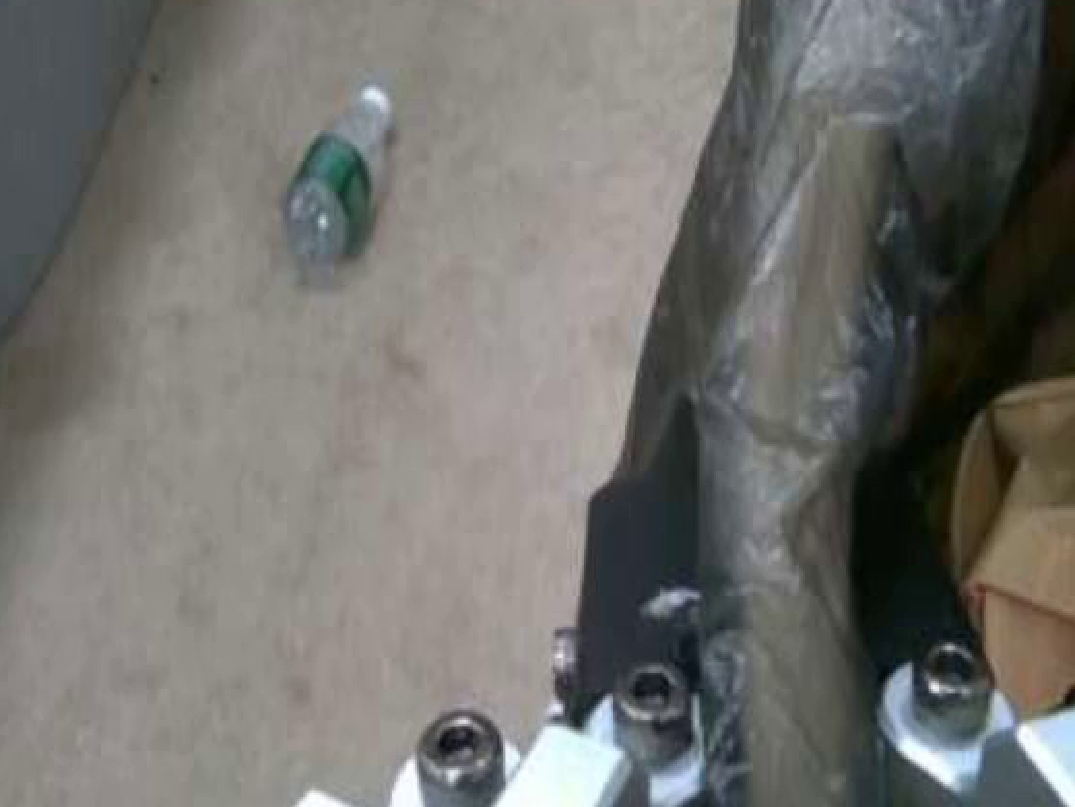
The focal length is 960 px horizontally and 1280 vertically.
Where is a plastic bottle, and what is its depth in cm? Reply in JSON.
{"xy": [332, 196], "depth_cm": 76.1}
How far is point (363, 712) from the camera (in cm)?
58.2
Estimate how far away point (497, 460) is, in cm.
67.9
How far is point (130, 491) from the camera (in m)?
0.687
